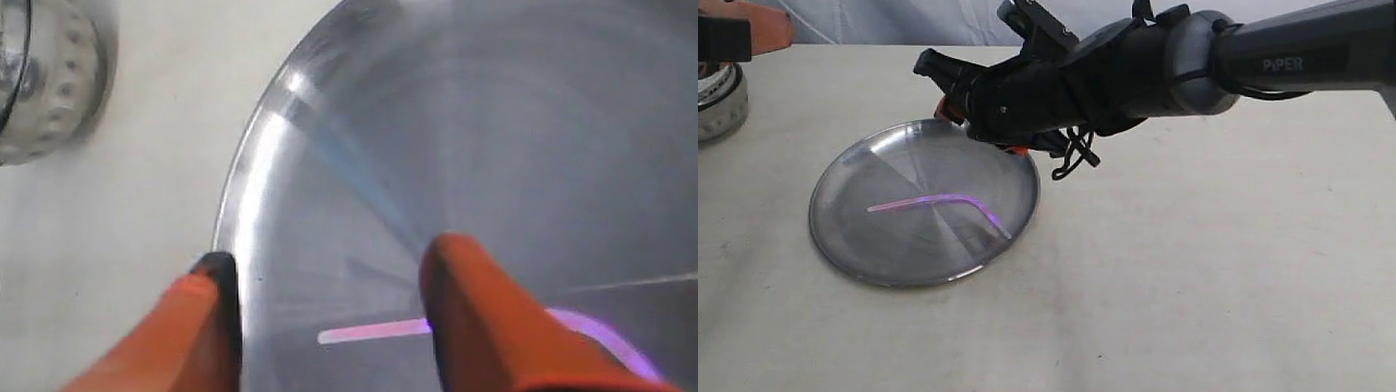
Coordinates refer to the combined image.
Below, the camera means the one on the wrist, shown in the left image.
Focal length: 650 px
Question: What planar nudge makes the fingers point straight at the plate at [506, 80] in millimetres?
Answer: Right 63 mm, then up 5 mm.

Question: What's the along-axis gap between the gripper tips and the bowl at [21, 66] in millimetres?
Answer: 279 mm.

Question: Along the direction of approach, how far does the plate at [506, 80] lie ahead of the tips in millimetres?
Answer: 123 mm.

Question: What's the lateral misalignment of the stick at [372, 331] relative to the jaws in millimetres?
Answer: Right 17 mm.

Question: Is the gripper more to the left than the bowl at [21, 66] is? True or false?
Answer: False.

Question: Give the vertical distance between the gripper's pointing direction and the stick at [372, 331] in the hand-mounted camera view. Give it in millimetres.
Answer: Down 96 mm.

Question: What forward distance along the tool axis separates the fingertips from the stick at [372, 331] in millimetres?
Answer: 112 mm.

